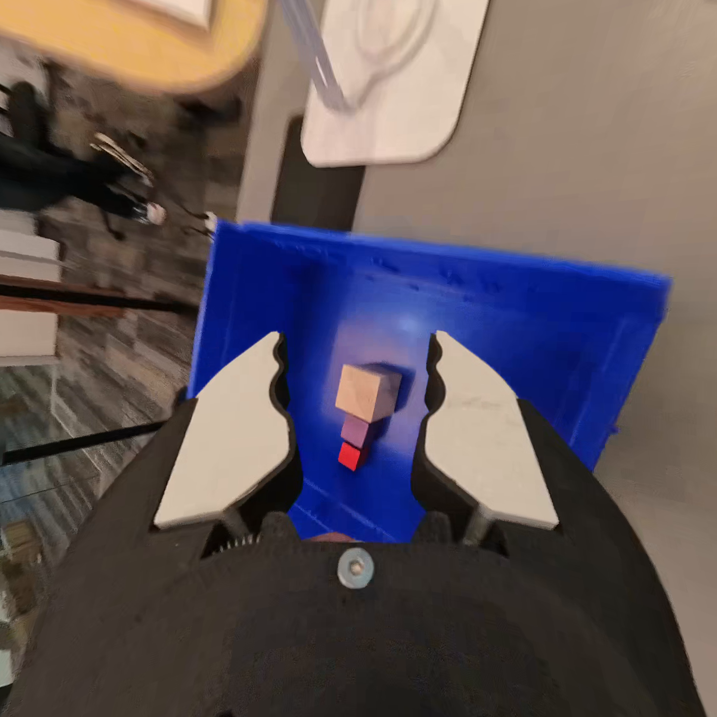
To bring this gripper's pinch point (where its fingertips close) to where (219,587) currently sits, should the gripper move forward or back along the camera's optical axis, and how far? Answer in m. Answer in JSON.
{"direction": "back", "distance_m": 0.096}

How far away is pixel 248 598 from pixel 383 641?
0.068ft

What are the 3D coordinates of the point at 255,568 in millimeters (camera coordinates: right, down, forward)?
(-17, 34, 49)

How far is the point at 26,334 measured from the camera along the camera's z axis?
109.54 inches

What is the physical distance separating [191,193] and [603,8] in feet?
6.521

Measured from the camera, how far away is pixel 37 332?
2.842m

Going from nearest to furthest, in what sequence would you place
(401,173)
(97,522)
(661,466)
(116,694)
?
(116,694)
(97,522)
(661,466)
(401,173)

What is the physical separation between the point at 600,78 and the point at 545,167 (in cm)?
5.5

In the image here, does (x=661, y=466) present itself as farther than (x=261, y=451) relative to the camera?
Yes

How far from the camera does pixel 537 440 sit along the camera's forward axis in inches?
2.98

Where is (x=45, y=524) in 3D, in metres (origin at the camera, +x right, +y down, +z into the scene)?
(-3.487, 1.855, 3.354)

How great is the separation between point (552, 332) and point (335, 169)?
10.03 inches

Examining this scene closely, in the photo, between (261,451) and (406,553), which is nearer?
(406,553)

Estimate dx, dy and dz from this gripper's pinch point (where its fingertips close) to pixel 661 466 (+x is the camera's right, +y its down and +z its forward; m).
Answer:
(0.187, 0.077, 0.043)

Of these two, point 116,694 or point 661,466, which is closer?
point 116,694

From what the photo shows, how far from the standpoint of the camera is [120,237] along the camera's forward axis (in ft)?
6.936

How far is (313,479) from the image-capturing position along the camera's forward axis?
0.276 m

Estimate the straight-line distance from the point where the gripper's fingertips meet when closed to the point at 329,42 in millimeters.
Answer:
344

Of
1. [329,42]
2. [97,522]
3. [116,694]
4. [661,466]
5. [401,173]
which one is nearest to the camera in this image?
[116,694]

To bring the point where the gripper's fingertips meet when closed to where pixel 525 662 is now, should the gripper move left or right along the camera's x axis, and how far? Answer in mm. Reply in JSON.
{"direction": "right", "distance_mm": 22}

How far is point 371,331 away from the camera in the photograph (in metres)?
0.287

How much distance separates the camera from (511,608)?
0.146 feet

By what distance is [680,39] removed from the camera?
0.573 ft

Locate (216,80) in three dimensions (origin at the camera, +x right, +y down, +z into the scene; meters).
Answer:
(-0.067, -0.130, 0.141)

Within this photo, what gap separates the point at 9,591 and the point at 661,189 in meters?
5.942

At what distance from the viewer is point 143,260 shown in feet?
6.567

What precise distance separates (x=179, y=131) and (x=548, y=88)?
2222mm
